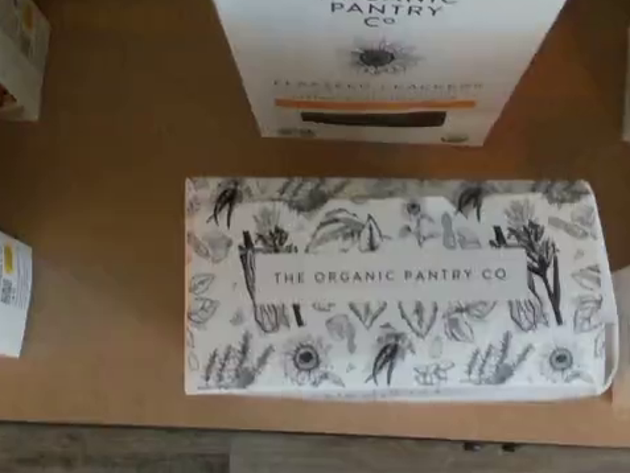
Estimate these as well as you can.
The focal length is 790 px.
What distance separates the spot at (86, 69) from the camera?
=> 439mm
Which is nearer to the camera, would you say: the spot at (595, 412) or the spot at (396, 389)?
=> the spot at (396, 389)
The spot at (278, 115) and the spot at (468, 46): which is further from the camera?
=> the spot at (278, 115)
